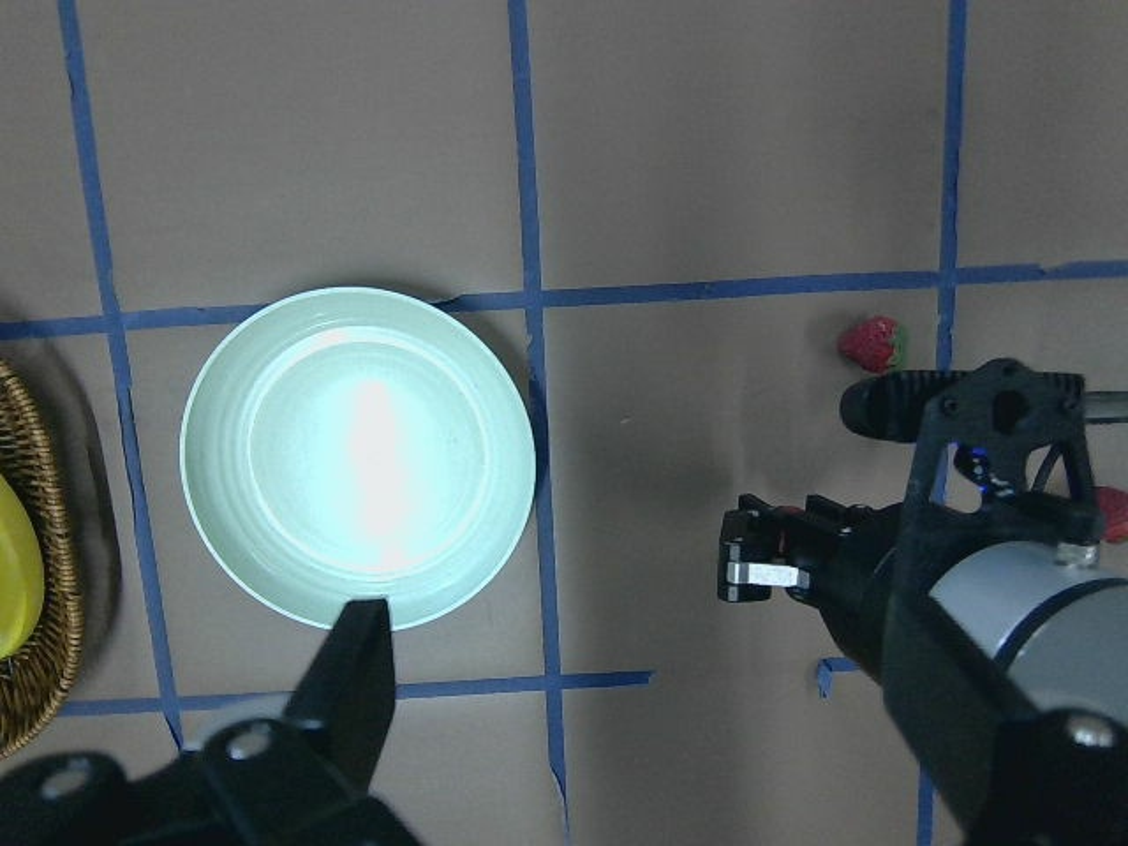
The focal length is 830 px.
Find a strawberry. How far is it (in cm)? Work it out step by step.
Location: (875, 342)
Endpoints: (854, 328), (903, 359)
Size in pixels = √((903 - 854)² + (359 - 328)²) = 58 px
Actual size ≈ 3.1 cm
Depth = focal length × actual size / size in pixels = 830 × 3.1 / 58 = 44.4 cm
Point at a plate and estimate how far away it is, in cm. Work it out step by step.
Location: (358, 459)
Endpoints: (180, 453), (534, 461)
Size in pixels = √((534 - 180)² + (461 - 453)²) = 354 px
Actual size ≈ 19.7 cm
Depth = focal length × actual size / size in pixels = 830 × 19.7 / 354 = 46.2 cm
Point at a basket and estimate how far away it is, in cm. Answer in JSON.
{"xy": [37, 677], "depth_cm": 47.8}
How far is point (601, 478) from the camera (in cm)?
49.1
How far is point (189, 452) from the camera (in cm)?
45.9
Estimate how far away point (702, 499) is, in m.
0.495
